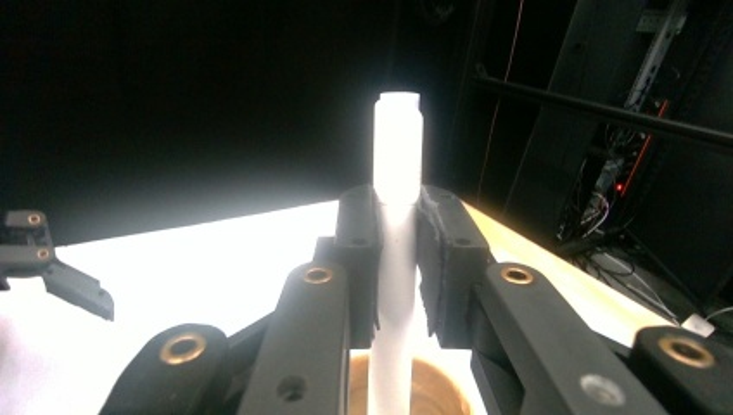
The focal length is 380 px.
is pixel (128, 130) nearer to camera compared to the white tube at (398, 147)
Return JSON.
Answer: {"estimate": false}
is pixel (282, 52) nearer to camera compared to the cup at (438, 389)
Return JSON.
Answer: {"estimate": false}
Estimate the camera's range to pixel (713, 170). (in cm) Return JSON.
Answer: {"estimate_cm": 132.2}
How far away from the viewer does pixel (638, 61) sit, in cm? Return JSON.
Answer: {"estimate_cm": 155.7}
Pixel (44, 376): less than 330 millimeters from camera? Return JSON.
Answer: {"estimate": true}
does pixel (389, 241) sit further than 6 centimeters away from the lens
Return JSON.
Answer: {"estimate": true}
